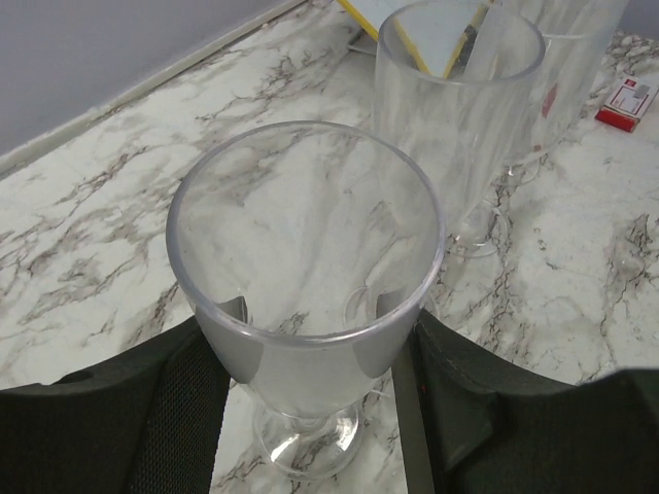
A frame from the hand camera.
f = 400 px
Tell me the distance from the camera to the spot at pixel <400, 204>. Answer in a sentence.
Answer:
I'd estimate 9.6cm.
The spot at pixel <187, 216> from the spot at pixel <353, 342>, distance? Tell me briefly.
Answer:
roughly 4.3cm
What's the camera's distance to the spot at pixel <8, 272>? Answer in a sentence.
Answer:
I'd estimate 33.2cm.
